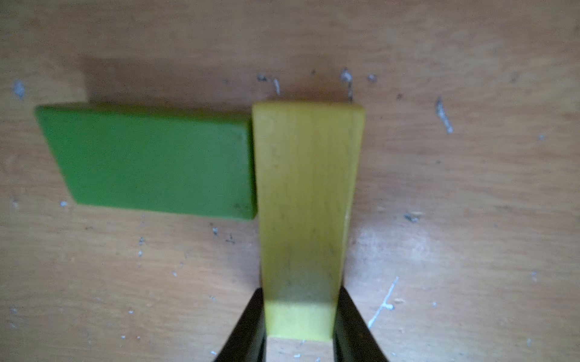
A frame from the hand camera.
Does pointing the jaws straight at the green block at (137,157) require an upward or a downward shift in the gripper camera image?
up

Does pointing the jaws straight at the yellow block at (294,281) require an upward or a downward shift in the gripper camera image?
up

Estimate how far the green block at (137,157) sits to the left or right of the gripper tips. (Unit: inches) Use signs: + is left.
+1.8

